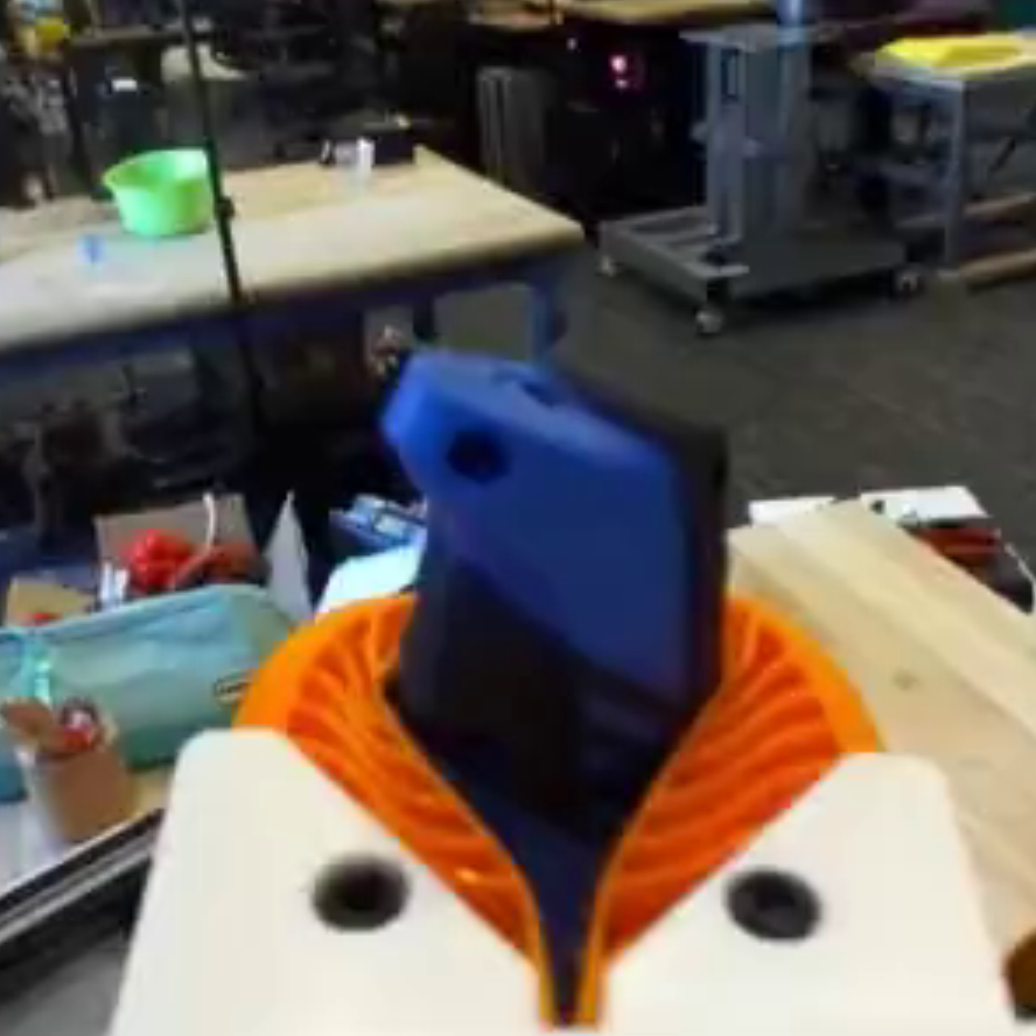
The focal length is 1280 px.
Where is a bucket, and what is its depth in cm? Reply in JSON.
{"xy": [155, 183], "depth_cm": 249.9}
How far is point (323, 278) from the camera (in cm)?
224.2
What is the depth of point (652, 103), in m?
4.70
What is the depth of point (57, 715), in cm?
74.2
